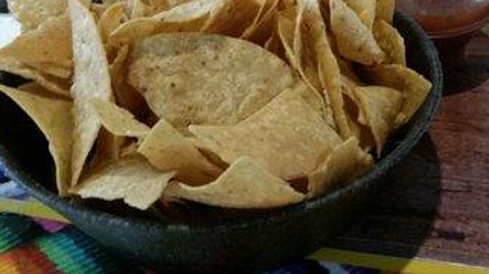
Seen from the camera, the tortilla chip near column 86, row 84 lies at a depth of 53.9 centimetres.
